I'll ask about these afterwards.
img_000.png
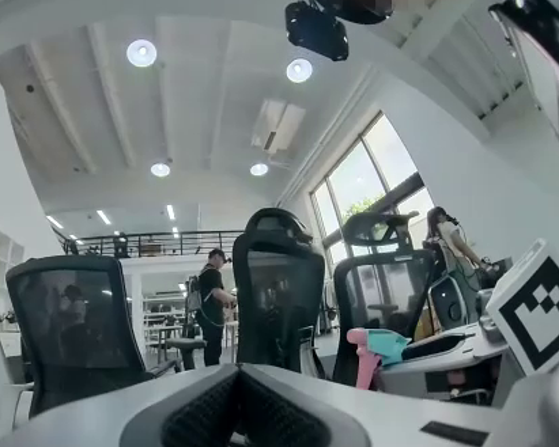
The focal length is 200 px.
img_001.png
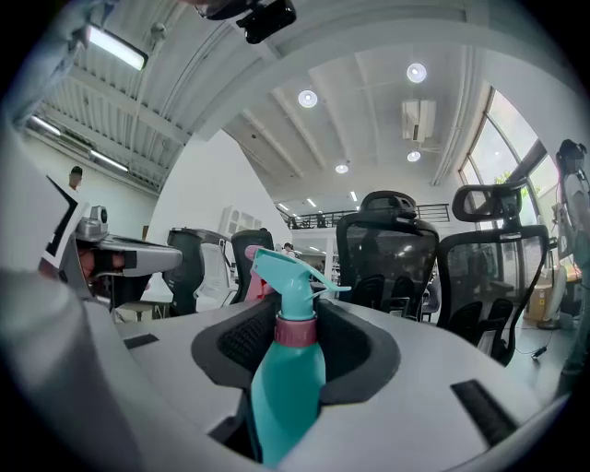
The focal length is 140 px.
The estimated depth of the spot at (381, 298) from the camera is 0.51 metres.
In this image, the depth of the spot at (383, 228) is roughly 0.51 metres.
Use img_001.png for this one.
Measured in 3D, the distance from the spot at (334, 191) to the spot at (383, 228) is 6.01 metres.
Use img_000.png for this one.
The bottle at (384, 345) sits 0.18 metres from the camera.
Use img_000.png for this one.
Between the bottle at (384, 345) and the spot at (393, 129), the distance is 4.78 metres.
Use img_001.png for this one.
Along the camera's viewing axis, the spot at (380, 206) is 0.56 metres out.
